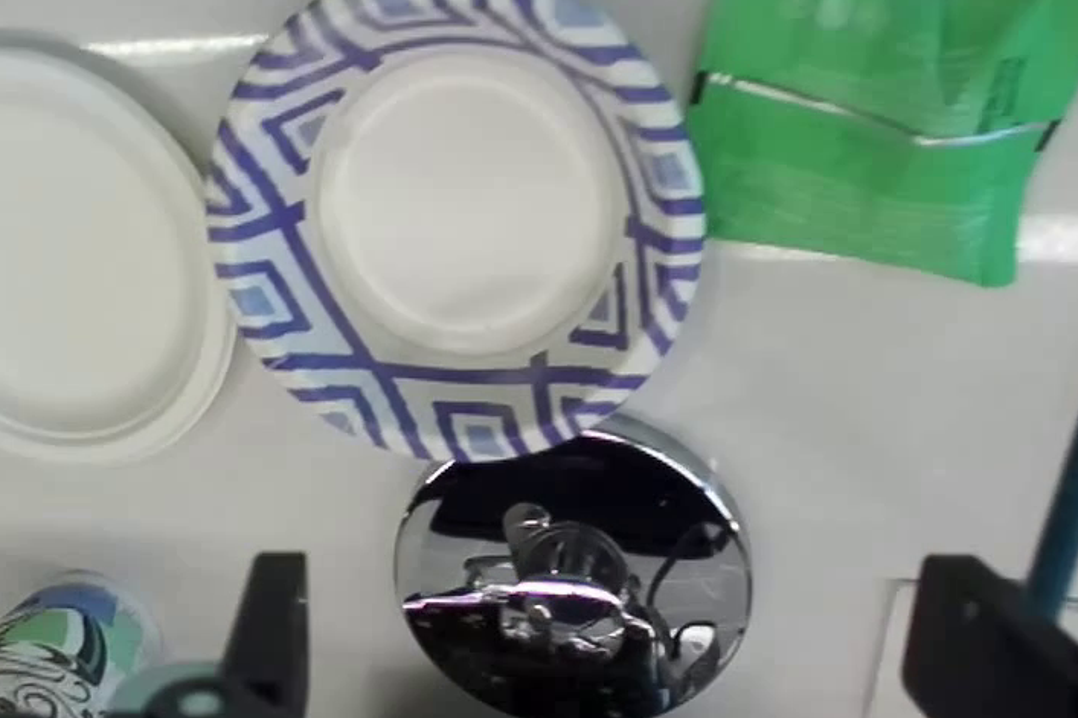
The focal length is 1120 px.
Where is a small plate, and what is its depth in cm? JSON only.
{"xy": [455, 182], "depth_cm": 35.8}
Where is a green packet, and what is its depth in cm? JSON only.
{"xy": [889, 83], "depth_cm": 29.8}
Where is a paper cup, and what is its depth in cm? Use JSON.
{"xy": [75, 639], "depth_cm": 42.5}
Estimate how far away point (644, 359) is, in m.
0.334
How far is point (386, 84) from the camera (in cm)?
34.9
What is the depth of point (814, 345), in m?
0.356
